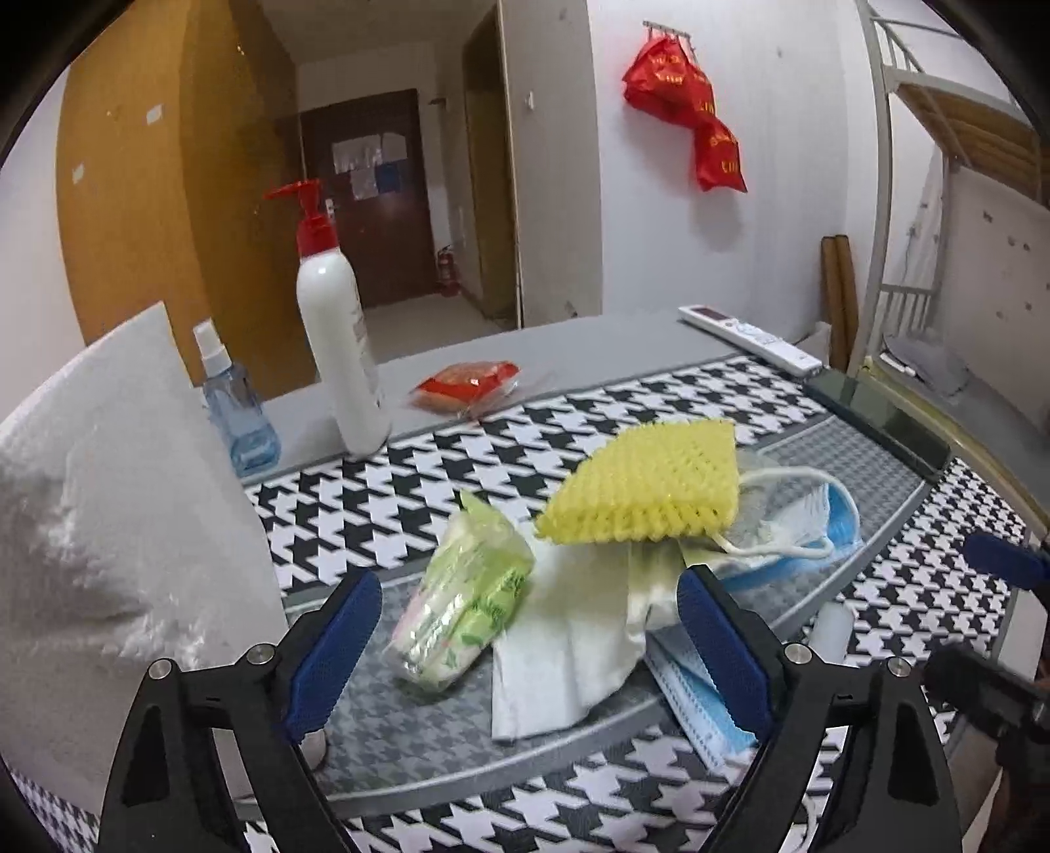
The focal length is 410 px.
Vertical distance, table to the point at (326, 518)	0 mm
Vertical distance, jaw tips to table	58 mm
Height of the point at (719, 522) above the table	75 mm
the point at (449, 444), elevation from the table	0 mm
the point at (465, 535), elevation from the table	40 mm
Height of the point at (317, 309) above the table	116 mm
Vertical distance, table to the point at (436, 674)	19 mm
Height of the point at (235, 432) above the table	38 mm
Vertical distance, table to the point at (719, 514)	77 mm
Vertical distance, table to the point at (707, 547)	67 mm
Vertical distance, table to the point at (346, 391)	56 mm
